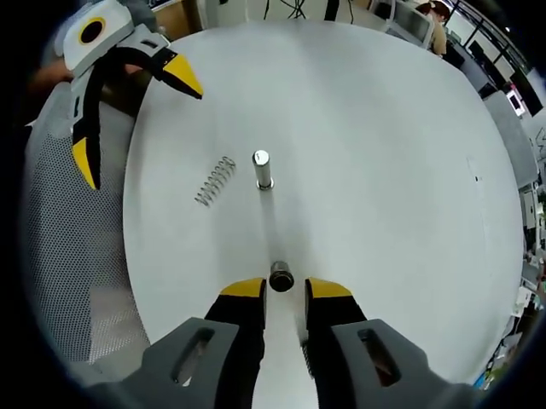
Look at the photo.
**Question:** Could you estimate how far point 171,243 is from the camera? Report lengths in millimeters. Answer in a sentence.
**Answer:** The camera sees point 171,243 at a depth of 157 mm.

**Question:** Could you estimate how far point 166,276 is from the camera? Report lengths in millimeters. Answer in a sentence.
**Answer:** The camera sees point 166,276 at a depth of 148 mm.

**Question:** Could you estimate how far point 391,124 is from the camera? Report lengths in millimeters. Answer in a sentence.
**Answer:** The camera sees point 391,124 at a depth of 199 mm.

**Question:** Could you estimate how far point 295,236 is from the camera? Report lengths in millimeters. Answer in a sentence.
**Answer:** The camera sees point 295,236 at a depth of 162 mm.

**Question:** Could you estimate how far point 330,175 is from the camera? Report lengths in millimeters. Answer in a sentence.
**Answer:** The camera sees point 330,175 at a depth of 177 mm.

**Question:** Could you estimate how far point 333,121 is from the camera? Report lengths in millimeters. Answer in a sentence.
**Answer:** The camera sees point 333,121 at a depth of 194 mm.

